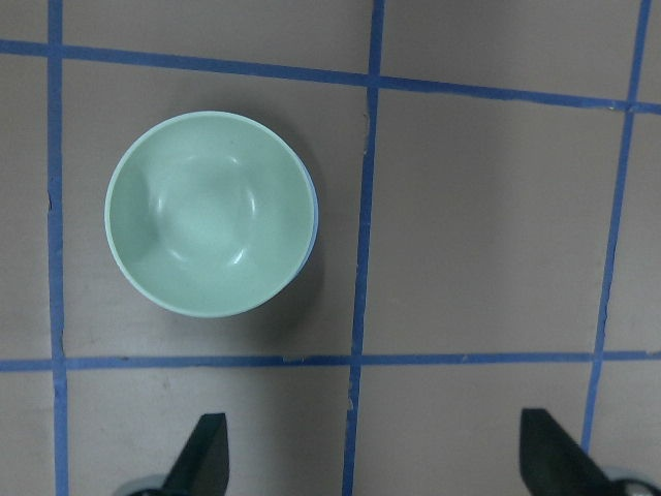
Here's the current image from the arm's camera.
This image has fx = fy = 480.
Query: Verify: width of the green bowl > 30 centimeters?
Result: no
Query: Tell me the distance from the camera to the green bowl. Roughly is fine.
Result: about 37 centimeters
